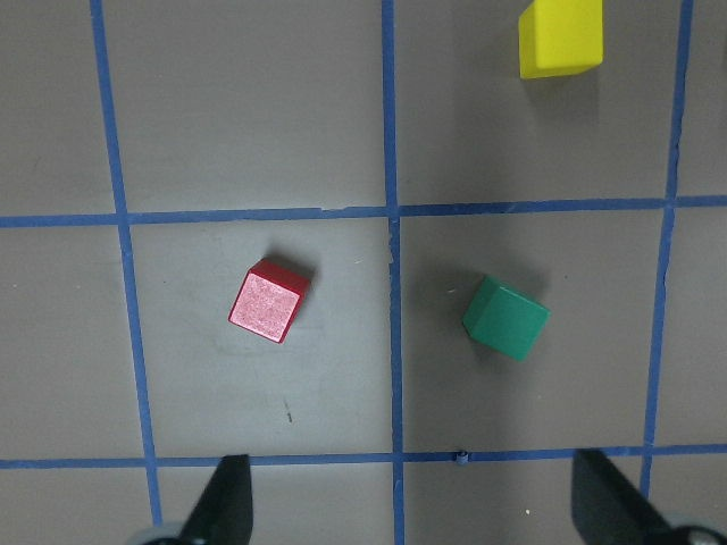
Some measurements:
### If the image were rotated 90 degrees clockwise, would the red block seen at (268,301) be above or below the green cube seen at (503,318)?
above

### Suppose the image were accidentally flipped horizontally. Would the yellow block seen at (561,31) then show up to the right or left of the red block seen at (268,301)?
left

### Where, left or right, would the yellow block seen at (561,31) be in a left-right mirrored copy of the picture?
left

